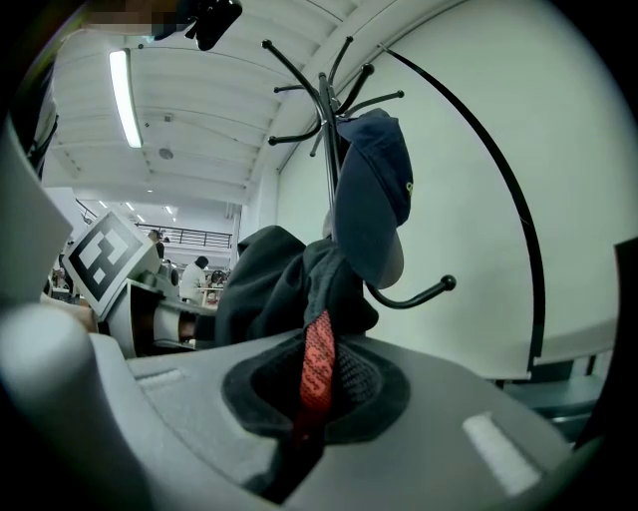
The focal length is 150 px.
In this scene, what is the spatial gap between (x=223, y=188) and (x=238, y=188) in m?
0.28

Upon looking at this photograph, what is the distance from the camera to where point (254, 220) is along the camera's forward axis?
1.78m

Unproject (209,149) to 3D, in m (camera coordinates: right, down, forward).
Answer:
(-1.577, -1.486, 1.600)

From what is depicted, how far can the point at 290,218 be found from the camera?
4.453 ft

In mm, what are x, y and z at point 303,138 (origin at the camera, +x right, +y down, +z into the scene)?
(-35, -237, 265)

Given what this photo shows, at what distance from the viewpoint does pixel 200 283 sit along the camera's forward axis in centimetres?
228.2

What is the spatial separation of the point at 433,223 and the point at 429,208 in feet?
0.18

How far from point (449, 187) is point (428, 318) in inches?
16.48

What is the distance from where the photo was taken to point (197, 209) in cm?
424.0

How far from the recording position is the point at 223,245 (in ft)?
16.37

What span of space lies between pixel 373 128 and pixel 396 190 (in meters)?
0.07

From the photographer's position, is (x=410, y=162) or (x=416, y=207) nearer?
(x=410, y=162)

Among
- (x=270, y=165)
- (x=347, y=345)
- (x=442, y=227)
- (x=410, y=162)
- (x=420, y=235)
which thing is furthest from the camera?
(x=270, y=165)

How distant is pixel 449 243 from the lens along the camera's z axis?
368mm

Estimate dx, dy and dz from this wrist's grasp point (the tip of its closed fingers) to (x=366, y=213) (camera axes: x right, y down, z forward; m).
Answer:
(0.047, -0.088, 0.019)

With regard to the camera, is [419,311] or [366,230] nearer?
[366,230]

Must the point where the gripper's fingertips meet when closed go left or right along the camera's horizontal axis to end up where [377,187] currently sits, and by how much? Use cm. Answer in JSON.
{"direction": "right", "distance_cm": 5.9}

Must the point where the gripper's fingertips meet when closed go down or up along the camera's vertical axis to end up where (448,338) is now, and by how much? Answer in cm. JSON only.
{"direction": "down", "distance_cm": 19.7}

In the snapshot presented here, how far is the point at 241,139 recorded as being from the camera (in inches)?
62.61

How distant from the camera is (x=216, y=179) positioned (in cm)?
223.0

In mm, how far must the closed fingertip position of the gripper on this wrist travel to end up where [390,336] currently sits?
517

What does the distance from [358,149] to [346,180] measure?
0.04 metres

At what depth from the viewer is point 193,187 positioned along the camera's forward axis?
2090 mm

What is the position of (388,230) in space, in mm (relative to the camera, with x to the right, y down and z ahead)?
(66, -23, 140)

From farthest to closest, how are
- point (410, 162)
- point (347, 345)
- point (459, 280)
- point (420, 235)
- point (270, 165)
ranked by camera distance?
1. point (270, 165)
2. point (420, 235)
3. point (459, 280)
4. point (410, 162)
5. point (347, 345)

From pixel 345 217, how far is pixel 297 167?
1559 mm
